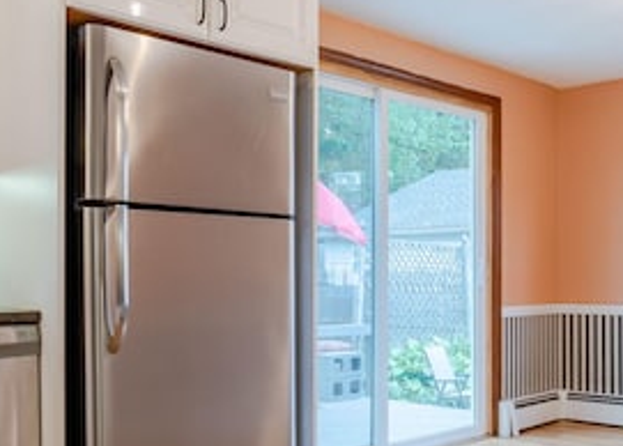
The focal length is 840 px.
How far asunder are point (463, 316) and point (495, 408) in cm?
60

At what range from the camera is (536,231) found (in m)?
5.48

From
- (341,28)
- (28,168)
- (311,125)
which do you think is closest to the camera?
(28,168)

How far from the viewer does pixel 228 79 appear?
2.65 metres

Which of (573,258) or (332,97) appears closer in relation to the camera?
(332,97)

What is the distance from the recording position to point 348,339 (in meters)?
4.27

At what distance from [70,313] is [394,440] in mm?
2560

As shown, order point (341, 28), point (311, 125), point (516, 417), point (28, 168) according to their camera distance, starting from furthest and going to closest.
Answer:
point (516, 417), point (341, 28), point (311, 125), point (28, 168)

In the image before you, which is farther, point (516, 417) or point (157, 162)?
point (516, 417)

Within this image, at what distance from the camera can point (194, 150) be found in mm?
2552

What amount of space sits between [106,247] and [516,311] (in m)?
3.43

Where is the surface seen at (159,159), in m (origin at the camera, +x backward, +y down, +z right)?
(-2.47, -0.18, -0.43)

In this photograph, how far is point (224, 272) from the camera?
261cm

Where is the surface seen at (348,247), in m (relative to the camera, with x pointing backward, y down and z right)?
(-4.30, 0.13, 0.19)

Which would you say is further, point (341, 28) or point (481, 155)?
point (481, 155)

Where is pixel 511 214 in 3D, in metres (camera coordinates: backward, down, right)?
(-5.23, -0.05, 1.26)

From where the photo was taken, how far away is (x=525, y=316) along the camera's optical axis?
17.3ft

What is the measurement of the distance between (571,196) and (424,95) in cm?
155

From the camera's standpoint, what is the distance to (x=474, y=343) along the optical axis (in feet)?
16.4

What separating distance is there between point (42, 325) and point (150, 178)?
505 millimetres

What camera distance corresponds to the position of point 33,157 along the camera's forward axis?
2.41 metres

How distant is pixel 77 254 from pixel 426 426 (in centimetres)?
288

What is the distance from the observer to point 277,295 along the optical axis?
9.09 ft
